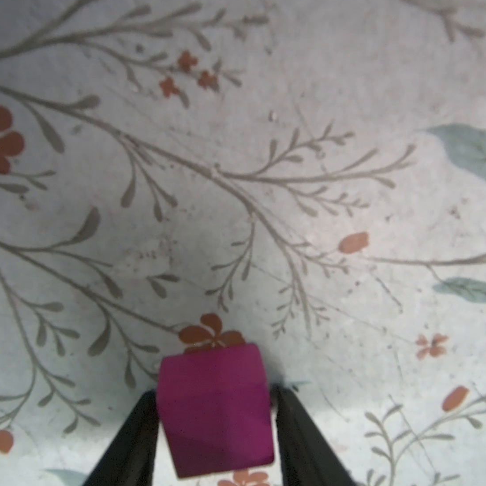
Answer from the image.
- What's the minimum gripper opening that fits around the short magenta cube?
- 29 mm
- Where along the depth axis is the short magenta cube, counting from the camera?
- 77 mm
